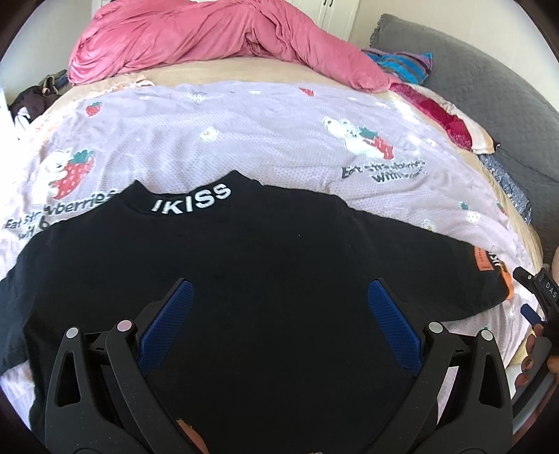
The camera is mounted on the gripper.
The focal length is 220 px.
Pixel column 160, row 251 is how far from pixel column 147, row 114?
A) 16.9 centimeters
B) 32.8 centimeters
B
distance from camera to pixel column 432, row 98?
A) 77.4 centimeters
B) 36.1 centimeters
A
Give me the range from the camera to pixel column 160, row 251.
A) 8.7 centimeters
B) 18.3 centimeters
B
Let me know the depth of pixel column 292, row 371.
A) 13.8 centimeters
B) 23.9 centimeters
A
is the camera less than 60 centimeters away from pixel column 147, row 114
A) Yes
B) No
A
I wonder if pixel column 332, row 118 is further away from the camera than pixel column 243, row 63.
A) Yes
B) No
B
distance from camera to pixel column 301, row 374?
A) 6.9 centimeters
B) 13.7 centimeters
B
